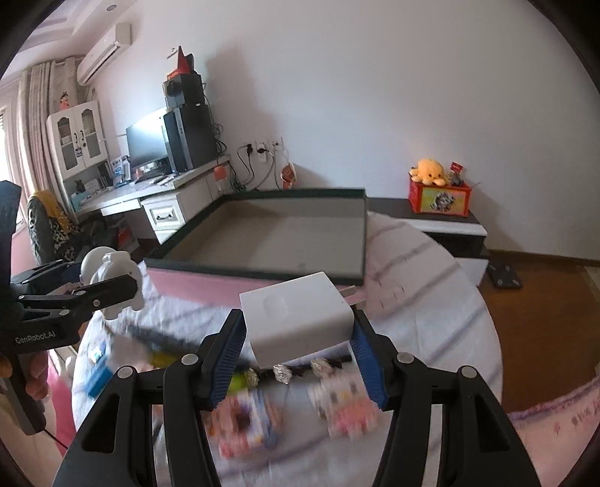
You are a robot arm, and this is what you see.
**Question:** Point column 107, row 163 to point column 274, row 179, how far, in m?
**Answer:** ~1.831 metres.

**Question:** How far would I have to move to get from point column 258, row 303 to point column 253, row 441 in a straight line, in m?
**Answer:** ~0.101 metres.

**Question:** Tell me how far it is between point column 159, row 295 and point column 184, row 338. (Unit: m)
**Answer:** ~0.106 metres.

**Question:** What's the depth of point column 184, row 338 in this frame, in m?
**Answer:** ~0.223 metres.

